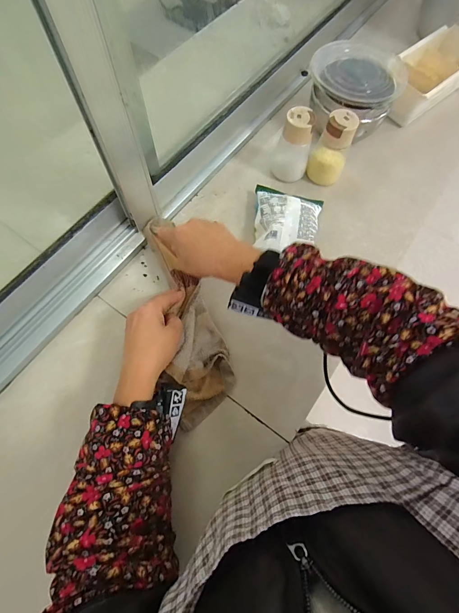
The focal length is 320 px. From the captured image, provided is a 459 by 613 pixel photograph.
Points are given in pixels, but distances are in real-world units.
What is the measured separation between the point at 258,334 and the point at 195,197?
26.9 cm

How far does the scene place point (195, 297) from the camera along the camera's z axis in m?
0.461

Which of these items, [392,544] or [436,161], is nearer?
[392,544]

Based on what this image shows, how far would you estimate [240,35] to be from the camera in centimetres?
69.8

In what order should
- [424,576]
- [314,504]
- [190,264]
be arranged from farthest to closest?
[190,264] → [314,504] → [424,576]

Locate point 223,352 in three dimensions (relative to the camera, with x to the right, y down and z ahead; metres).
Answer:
(-0.008, 0.064, 0.441)

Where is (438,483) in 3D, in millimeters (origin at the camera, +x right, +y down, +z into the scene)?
(129, 109, 196)

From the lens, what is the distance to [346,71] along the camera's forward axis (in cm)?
55.7

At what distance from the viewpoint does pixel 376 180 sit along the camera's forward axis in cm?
59.7

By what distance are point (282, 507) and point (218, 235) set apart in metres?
0.283

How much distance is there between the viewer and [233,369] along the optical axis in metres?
0.452

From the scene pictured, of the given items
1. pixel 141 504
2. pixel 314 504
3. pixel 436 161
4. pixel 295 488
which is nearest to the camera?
pixel 314 504

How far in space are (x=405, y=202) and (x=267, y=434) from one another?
0.475 m

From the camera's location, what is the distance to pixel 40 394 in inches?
16.81

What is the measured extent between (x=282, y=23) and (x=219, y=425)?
35.06 inches

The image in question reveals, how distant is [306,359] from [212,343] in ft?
0.447

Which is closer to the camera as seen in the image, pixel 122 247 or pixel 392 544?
pixel 392 544

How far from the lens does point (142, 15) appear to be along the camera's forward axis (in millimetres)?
1084

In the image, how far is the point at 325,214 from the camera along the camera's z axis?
573mm

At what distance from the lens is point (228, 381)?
432 millimetres

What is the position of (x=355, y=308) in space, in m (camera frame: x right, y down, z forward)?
(0.119, 0.001, 0.299)

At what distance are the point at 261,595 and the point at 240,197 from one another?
1.691 ft

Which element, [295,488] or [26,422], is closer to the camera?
[295,488]
